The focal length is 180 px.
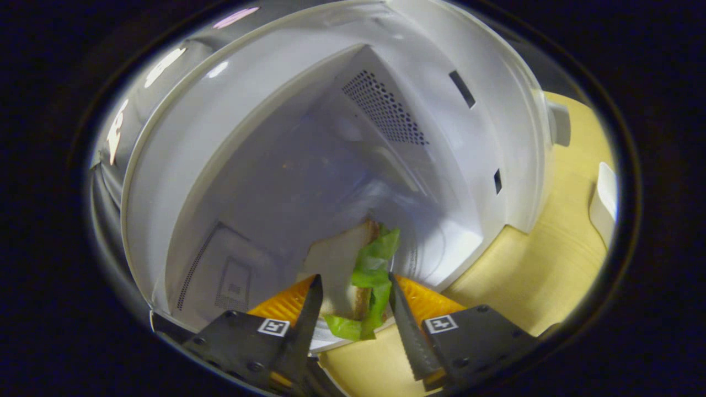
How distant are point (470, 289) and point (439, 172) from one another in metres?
0.146

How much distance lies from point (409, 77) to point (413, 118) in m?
0.029

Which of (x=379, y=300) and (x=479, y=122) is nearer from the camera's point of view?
(x=479, y=122)

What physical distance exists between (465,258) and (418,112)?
0.146m

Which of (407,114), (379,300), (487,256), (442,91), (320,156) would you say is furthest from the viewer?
(320,156)

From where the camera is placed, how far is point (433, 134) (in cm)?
8.2

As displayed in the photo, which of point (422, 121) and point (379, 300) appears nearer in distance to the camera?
point (422, 121)

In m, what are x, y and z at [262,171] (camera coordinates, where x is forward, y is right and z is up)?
(0.265, -0.152, 0.060)

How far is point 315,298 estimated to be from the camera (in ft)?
0.356

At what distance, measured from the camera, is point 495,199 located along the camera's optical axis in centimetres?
11.0

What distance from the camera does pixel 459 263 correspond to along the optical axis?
0.136m

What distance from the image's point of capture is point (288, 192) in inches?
11.67

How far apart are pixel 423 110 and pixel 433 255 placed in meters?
0.154

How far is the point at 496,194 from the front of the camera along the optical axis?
0.108m

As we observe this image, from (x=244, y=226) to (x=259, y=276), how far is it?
0.339ft

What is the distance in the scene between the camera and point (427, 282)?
147 mm

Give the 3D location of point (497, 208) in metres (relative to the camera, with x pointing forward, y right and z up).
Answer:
(0.117, 0.126, -0.005)

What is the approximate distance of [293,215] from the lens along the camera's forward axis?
30.8 cm

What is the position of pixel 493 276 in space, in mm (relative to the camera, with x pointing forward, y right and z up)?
(126, 149, -88)

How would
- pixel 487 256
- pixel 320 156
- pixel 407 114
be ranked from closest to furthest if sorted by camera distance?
1. pixel 407 114
2. pixel 487 256
3. pixel 320 156

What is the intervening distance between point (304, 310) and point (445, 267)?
0.132 meters

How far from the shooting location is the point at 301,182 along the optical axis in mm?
301
